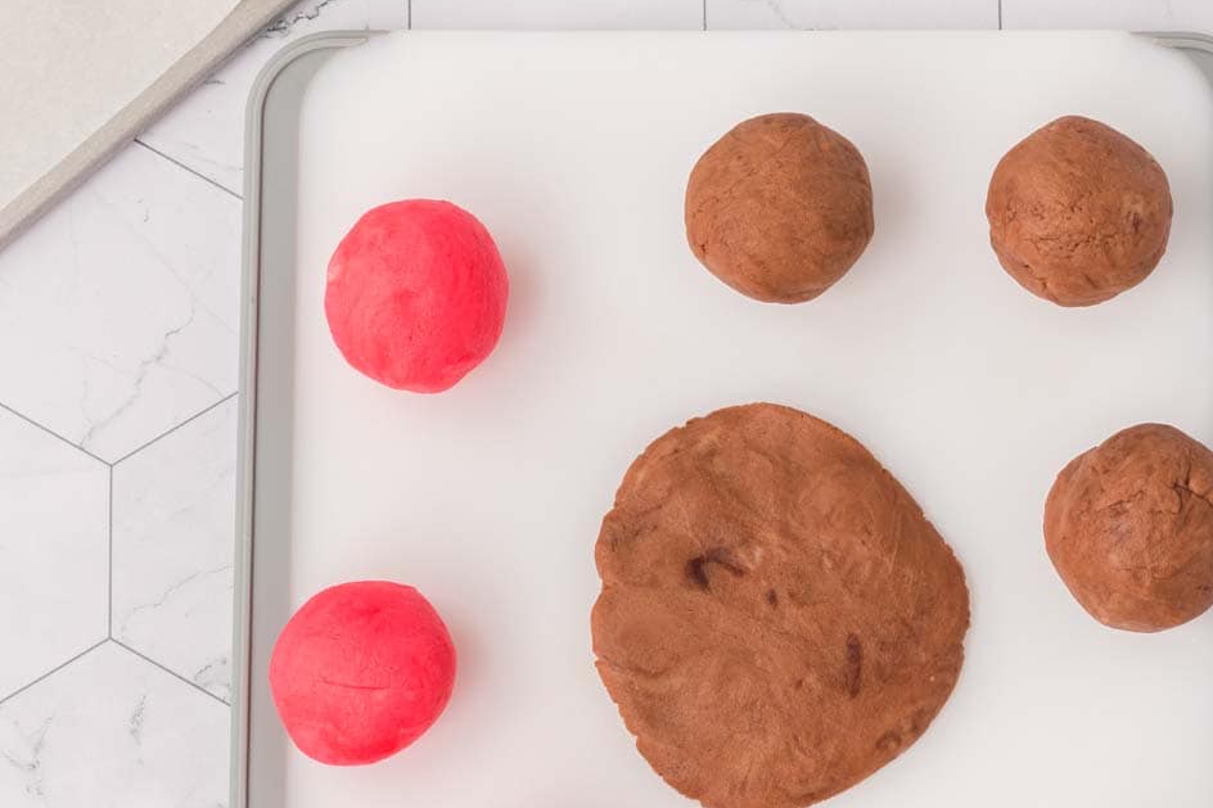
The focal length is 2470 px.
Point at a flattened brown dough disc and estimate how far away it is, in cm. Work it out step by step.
Position in the image: (772, 609)
Opposite edges: (726, 410), (815, 799)
Apparent span = √((815 − 726)² + (799 − 410)²) = 399 px
Actual span ≈ 9.8 cm
Distance = focal length × actual span ÷ apparent span = 2470 × 9.8 ÷ 399 = 60.7 cm
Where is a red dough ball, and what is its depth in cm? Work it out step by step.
Position in the image: (416, 294)
Opposite edges: (405, 392), (428, 202)
Apparent span = √((428 − 405)² + (392 − 202)²) = 191 px
Actual span ≈ 4.6 cm
Distance = focal length × actual span ÷ apparent span = 2470 × 4.6 ÷ 191 = 59.5 cm
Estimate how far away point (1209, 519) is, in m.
0.580
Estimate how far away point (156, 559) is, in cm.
63.7
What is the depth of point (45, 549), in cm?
64.0
